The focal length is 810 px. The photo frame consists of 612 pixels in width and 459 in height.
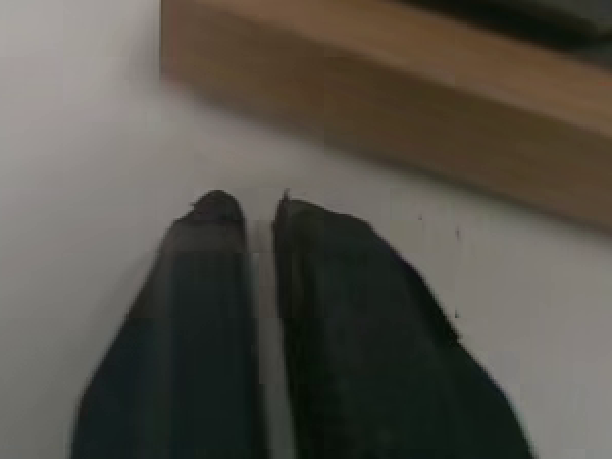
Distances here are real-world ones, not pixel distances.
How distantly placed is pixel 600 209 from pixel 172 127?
2.11 inches

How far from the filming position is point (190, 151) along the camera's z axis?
0.104 metres

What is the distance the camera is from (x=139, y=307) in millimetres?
73

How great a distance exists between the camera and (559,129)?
0.096 meters

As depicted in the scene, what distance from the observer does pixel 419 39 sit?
0.096 meters

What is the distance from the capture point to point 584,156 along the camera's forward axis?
3.86 inches

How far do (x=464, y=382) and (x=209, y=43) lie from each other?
0.050 m

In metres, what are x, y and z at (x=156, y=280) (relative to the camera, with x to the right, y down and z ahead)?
(-0.014, 0.005, 0.074)

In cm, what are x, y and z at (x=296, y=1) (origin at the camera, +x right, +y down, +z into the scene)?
(-0.1, -2.7, 9.5)

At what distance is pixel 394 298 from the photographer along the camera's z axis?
74 mm

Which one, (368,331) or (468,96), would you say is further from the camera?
(468,96)

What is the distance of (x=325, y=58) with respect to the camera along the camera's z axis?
96mm

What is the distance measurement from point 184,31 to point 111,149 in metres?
0.019

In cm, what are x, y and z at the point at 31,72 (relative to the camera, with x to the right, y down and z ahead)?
(-3.8, -2.2, 10.7)

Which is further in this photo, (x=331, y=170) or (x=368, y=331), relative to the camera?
(x=331, y=170)

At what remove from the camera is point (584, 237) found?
0.101m

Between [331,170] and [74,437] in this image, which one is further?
[331,170]

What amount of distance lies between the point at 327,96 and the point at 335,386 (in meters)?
0.047

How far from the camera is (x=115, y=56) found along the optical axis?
108 millimetres

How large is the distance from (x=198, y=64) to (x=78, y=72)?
0.019m
